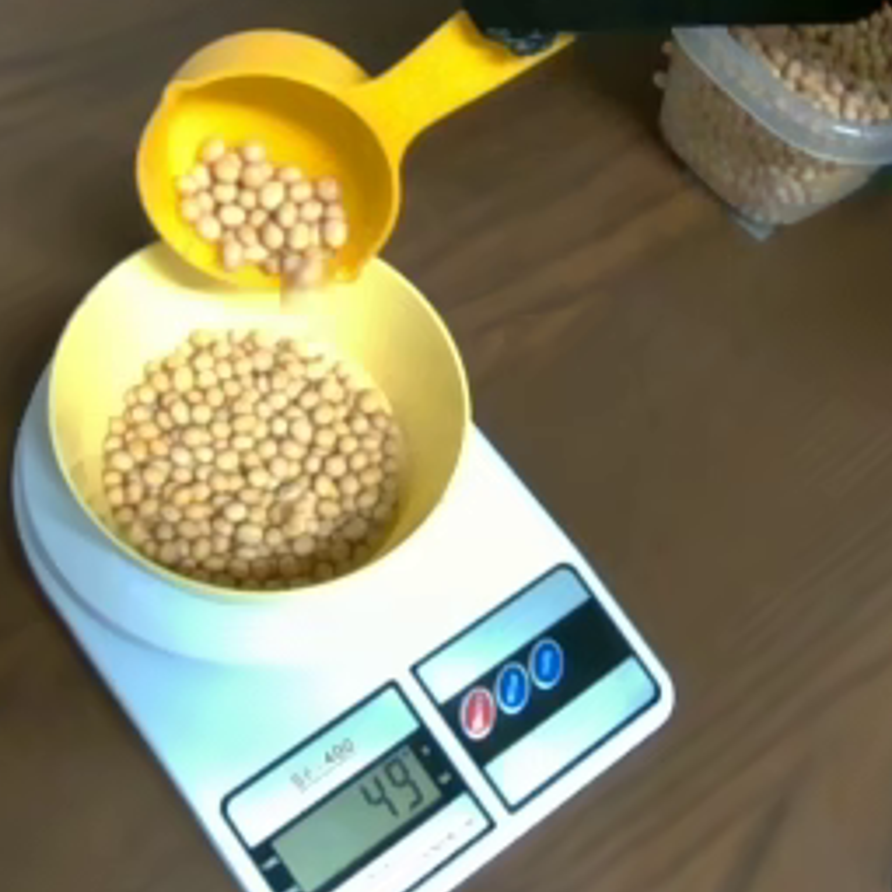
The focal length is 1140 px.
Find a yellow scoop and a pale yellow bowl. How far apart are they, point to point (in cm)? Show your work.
Yellow scoop: at (271, 85), depth: about 26.3 cm
Pale yellow bowl: at (152, 302), depth: about 34.5 cm
Offset in the image plane: about 5.3 cm
Depth offset = 34.5 - 26.3 = 8.2 cm
Distance = sqrt(offset in the image plane^2 + depth offset^2) = sqrt(5.3^2 + 8.2^2) = 9.8 cm
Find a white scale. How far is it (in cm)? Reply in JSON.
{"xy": [379, 725], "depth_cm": 35.4}
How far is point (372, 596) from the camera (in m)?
0.344
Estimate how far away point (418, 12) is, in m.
0.501
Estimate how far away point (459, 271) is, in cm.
44.9
